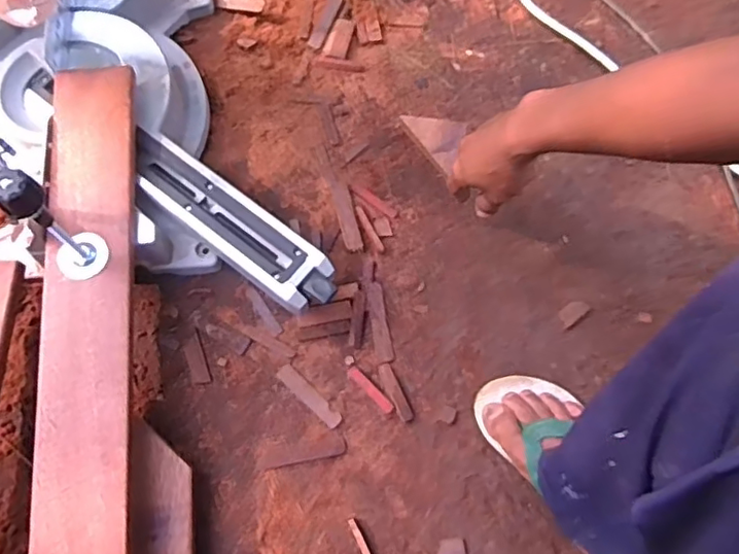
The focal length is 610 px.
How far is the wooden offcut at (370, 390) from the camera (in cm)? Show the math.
Edges: (349, 367), (392, 412)
Actual size ≈ 7.1 cm
Size in pixels = √((392 − 349)² + (412 − 367)²) = 62 px
Depth = focal length × actual size / size in pixels = 610 × 7.1 / 62 = 69.9 cm
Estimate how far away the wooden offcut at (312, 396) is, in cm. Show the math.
Edges: (280, 367), (338, 426)
Actual size ≈ 9.4 cm
Size in pixels = √((338 − 280)² + (426 − 367)²) = 83 px
Depth = focal length × actual size / size in pixels = 610 × 9.4 / 83 = 69.1 cm
